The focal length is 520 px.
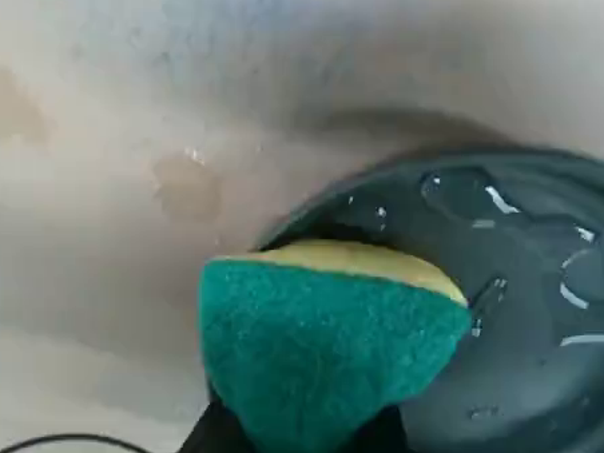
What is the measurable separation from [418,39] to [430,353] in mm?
82

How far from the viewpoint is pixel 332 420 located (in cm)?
11.9

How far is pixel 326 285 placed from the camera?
0.12 meters

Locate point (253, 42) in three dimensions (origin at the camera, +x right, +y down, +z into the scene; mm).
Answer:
(-13, -50, 143)

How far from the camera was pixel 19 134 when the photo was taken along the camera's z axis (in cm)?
16.2

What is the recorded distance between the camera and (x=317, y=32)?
5.52 inches

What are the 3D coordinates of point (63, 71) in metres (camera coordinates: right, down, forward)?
(-0.067, -0.044, 0.152)

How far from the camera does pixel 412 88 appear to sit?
143 mm

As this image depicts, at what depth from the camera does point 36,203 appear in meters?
0.17

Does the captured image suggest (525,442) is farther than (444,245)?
Yes

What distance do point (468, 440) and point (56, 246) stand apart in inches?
6.50

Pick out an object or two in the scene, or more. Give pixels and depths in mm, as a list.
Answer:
- sponge (326, 332): 119 mm
- black pan (560, 366): 175 mm

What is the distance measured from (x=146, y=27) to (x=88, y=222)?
2.58 inches

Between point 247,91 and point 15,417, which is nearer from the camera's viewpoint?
point 247,91

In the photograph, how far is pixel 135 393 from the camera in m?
0.20

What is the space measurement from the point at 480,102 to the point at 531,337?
83mm

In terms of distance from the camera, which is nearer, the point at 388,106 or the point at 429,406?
the point at 388,106

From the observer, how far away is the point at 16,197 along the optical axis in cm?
17.1
